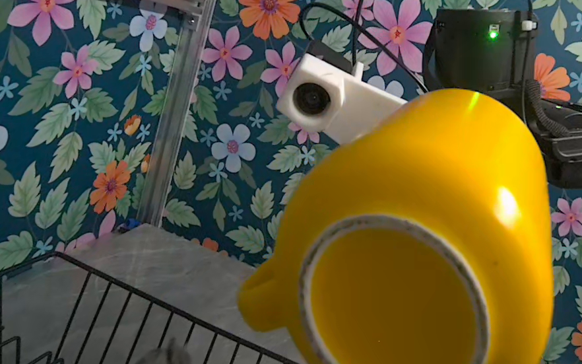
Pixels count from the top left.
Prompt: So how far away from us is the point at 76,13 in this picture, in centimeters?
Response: 64.9 centimeters

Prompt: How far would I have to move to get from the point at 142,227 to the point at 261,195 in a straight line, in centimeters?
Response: 21.1 centimeters

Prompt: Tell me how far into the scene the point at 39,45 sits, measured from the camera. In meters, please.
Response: 0.625 meters

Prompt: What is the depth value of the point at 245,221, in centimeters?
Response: 92.1 centimeters

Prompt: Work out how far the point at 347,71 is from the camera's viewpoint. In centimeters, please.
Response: 26.5 centimeters

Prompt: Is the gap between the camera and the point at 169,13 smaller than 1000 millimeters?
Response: yes

